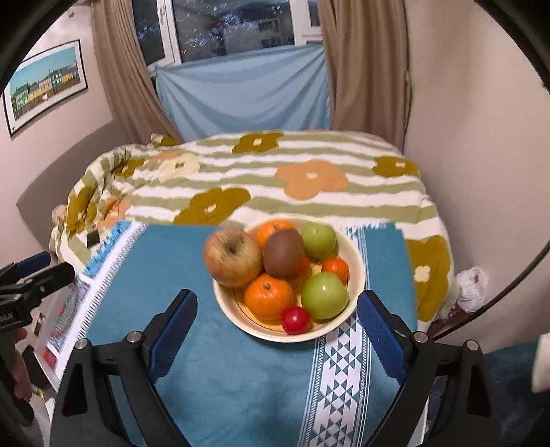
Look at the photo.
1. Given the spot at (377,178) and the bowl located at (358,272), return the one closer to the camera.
the bowl located at (358,272)
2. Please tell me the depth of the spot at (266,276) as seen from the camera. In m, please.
0.247 m
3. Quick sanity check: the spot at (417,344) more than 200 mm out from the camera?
no
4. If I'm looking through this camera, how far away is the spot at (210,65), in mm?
1090 mm
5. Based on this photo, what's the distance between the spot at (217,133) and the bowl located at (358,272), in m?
1.597 m
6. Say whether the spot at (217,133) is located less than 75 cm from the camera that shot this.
no
